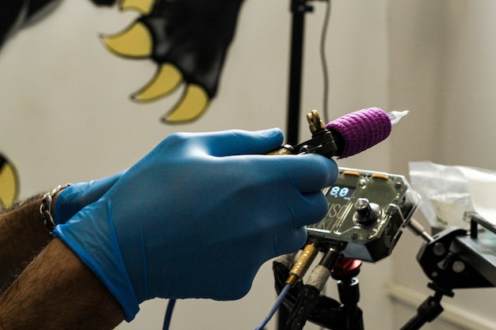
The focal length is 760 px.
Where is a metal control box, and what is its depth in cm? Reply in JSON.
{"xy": [365, 213], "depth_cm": 53.8}
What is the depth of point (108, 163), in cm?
84.9
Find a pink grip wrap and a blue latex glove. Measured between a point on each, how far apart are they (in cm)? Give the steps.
Pink grip wrap: pixel (361, 130), depth ≈ 49.0 cm
Blue latex glove: pixel (199, 217), depth ≈ 47.5 cm
Gap in the image plane ≈ 11.7 cm
Depth gap = 49.0 - 47.5 = 1.5 cm
Straight-line distance = √(gap in the image plane² + depth gap²) = √(11.7² + 1.5²) = 11.8 cm
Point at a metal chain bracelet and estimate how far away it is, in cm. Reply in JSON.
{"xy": [48, 207], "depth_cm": 61.1}
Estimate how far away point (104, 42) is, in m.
0.819
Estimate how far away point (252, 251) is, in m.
0.487
